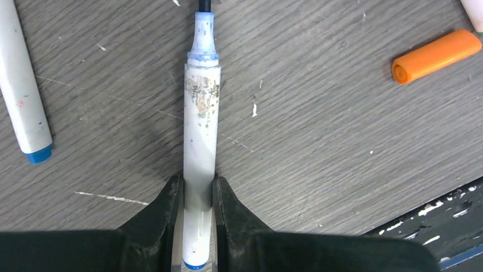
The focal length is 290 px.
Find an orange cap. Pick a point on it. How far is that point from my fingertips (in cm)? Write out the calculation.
Where the fingertips would meet: at (194, 184), depth ≈ 14.9 cm
Orange cap: at (457, 45), depth ≈ 12.3 cm
Forward = object depth - fingertip depth = 12.3 - 14.9 = -2.6 cm
Right of the fingertips ≈ 11.3 cm
Down from the fingertips ≈ -6.2 cm
Distance = sqrt(forward^2 + right^2 + down^2) = sqrt((-2.6)^2 + 11.3^2 + (-6.2)^2) = 13.1 cm
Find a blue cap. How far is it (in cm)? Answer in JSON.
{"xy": [39, 156], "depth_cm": 12.5}
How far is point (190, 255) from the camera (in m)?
0.153
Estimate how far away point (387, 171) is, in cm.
16.2
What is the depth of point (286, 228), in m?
0.174
